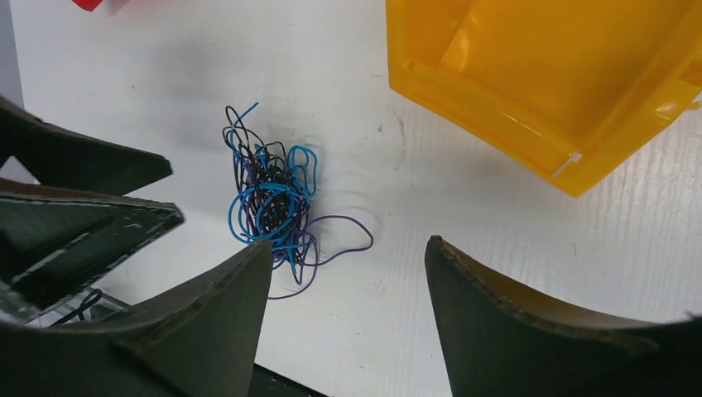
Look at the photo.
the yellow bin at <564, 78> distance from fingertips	154 millimetres
